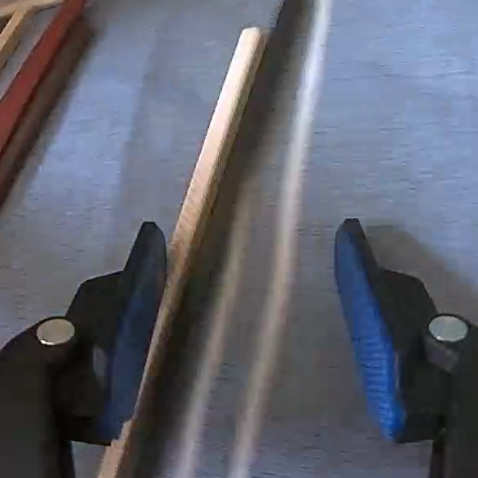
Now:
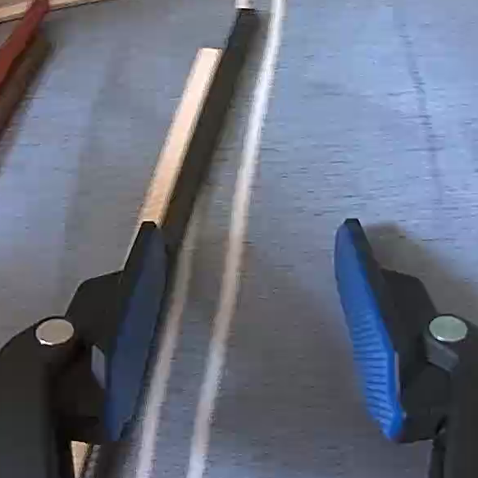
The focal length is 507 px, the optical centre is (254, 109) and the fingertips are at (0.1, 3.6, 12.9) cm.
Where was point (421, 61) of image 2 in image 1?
[474, 41]
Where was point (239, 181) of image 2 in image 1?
[289, 166]
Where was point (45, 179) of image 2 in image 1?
[92, 166]
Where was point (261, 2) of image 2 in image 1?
out of view
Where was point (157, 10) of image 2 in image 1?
out of view
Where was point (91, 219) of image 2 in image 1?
[138, 205]
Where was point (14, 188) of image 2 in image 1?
[59, 175]
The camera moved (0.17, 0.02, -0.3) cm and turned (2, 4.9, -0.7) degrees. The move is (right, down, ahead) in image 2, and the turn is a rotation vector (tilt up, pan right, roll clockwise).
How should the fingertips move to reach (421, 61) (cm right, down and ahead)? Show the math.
In image 1: (474, 41)
Lens distortion: too large to triangulate
Estimated depth ≈ 15.1 cm
Right of the camera ≈ 5.2 cm
Down from the camera ≈ -1.5 cm
Offset = (right, down, depth) - fingertips = (5.2, -1.5, 15.1) - (0.1, 3.6, 12.9) = (5.1, -5.1, 2.2) cm
Between the fingers? no
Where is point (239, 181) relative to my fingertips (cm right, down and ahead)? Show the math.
In image 1: (289, 166)
Lens distortion: small
Corrected for the turn = (289, 166) rotated by (-2, -4.9, 0.7) degrees = (245, 184)
Parallax in x = 245 - 239 = 6 px, too small to triangulate
Estimated depth ≈ 14.2 cm
Right of the camera = (x - centre x) × depth / focal length = (239 - 254) × 14.2 / 507 = -0.4 cm
Down from the camera = (y - centre y) × depth / focal length = (181 - 109) × 14.2 / 507 = 2.0 cm
Offset = (right, down, depth) - fingertips = (-0.4, 2.0, 14.2) - (0.1, 3.6, 12.9) = (-0.5, -1.6, 1.3) cm
Between the fingers? no
